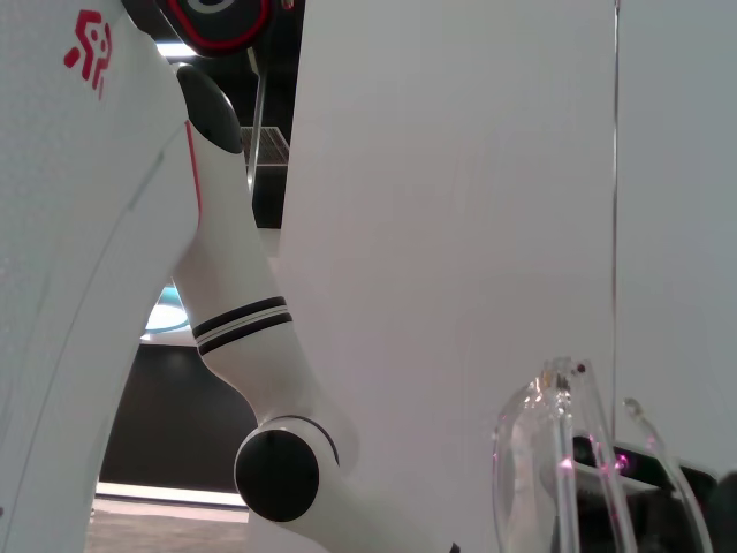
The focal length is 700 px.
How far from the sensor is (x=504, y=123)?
0.85 m

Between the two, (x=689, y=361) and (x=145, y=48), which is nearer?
(x=145, y=48)

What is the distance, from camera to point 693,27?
2.775 ft

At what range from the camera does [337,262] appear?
848mm

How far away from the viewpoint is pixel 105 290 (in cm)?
31.5

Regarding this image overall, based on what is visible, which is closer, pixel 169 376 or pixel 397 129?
pixel 397 129

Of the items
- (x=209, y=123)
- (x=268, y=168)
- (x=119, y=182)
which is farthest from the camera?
(x=268, y=168)

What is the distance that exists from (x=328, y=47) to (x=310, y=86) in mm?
58

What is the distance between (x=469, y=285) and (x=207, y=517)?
4.58 metres

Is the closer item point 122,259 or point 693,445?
point 122,259

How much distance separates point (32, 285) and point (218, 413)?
488.7 centimetres

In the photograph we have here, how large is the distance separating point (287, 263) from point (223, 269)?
0.36 metres

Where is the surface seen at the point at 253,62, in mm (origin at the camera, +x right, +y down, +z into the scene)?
(-815, -1439, 4678)

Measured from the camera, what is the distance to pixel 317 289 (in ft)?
2.77

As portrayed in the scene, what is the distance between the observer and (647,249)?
0.80 m

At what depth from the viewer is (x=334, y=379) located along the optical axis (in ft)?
2.69

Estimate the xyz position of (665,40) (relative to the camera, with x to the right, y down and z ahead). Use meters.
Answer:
(0.347, -0.286, 0.848)

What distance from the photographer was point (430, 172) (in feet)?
2.81

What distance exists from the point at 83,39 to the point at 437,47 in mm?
686

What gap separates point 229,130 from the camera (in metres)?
0.49

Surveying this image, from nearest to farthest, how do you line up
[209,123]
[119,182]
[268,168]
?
[119,182] < [209,123] < [268,168]

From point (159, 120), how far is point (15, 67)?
0.428 feet

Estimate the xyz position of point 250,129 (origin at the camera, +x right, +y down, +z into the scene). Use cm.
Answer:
(-84.7, -100.3, 471.3)
